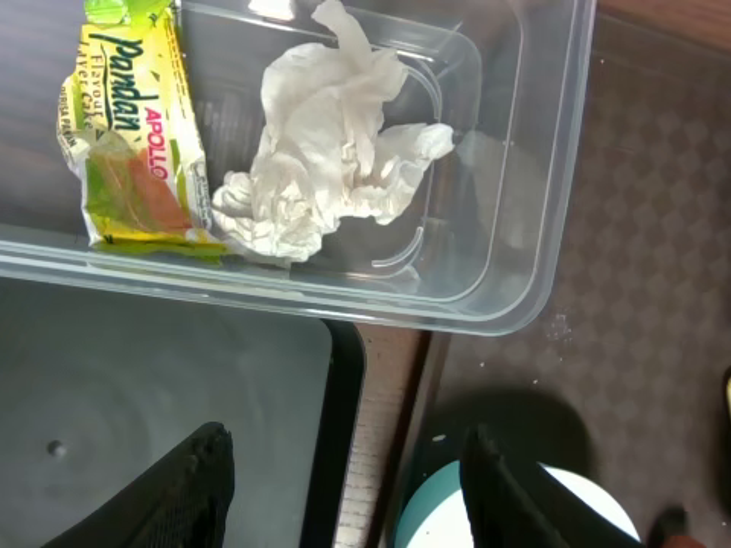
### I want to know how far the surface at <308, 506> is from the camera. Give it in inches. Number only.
9.9

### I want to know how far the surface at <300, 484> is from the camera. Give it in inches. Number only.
9.9

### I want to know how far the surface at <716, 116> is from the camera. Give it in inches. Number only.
11.1

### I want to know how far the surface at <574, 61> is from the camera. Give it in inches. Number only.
6.2

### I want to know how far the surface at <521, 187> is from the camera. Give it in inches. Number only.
6.7

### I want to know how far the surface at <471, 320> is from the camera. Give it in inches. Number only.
6.2

